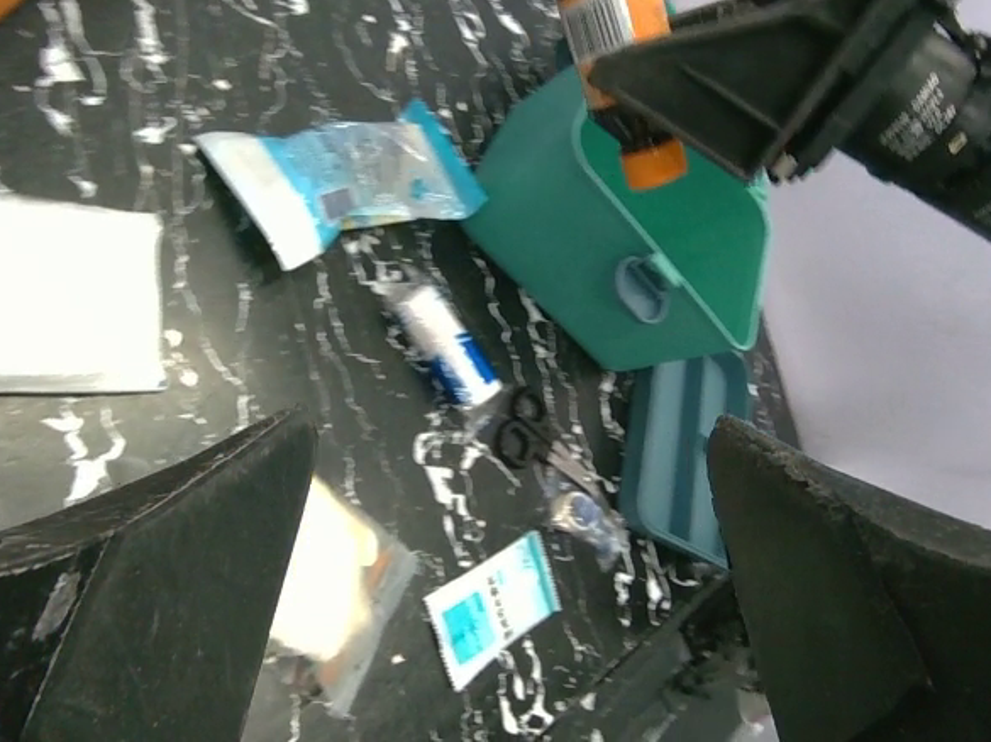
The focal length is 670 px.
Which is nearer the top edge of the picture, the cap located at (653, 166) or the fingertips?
The cap located at (653, 166).

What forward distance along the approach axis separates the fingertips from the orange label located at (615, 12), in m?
0.190m.

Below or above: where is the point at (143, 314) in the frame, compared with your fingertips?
Above.

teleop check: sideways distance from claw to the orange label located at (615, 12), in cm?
Right 4.1cm.

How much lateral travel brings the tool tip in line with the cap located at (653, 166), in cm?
Right 6.2cm.

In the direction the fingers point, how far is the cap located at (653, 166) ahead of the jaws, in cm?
16.7cm.

